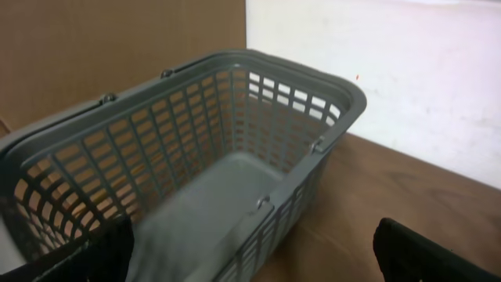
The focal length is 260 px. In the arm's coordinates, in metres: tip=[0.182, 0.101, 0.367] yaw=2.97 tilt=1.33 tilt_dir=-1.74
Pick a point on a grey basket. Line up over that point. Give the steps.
Grey basket: pixel (344, 93)
Spot straight below the gripper: below the picture
Offset right in the picture ≈ 0.136 m
Offset up in the picture ≈ 0.287 m
Picture right, in the arm's axes = (cos(yaw), sin(yaw)) = (cos(2.97), sin(2.97)) = (-0.985, 0.171)
Picture up, in the arm's axes = (-sin(yaw), cos(yaw)) = (-0.171, -0.985)
Move = offset right × picture right + offset up × picture up = 0.136 × (-0.985, 0.171) + 0.287 × (-0.171, -0.985) = (-0.183, -0.259) m
Target = tip + move = (0.182, 0.101) + (-0.183, -0.259) = (-0.001, -0.158) m
Length of the move = √((-0.183)² + (-0.259)²) = 0.317 m
Already lined up (within 0.02 m)? 0.317 ≥ 0.02, so no
